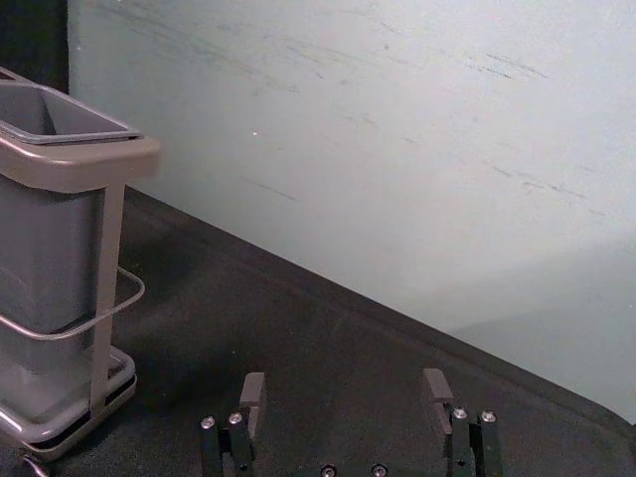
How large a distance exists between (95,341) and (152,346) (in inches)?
3.74

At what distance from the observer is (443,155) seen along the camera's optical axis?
630 mm

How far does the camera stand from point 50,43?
737mm

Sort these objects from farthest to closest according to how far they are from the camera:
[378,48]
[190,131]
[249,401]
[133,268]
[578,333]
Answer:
[190,131]
[578,333]
[378,48]
[133,268]
[249,401]

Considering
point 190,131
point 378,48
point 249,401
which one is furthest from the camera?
point 190,131

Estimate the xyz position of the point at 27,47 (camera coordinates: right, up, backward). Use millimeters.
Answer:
(-549, 364, -735)

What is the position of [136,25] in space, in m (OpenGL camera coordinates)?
(-0.331, 0.393, -0.712)

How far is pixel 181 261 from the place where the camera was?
36.9 centimetres

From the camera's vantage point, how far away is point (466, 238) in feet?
2.190

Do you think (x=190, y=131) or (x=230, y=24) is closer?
(x=230, y=24)

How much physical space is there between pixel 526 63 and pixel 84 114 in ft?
1.904

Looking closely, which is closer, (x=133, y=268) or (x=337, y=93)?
(x=133, y=268)

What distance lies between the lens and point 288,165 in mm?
719

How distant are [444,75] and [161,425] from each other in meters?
0.579

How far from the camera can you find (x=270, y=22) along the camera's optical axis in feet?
2.084

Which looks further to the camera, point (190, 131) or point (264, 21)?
point (190, 131)

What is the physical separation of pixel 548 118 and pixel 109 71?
78.9 centimetres

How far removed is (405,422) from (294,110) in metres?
0.537

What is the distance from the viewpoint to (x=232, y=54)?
67.5 centimetres

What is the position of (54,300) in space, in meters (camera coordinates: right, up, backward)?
(-0.118, -0.028, -0.174)

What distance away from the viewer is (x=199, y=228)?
41.9cm

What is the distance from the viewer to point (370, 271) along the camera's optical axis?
0.749 meters

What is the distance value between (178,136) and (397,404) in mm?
663
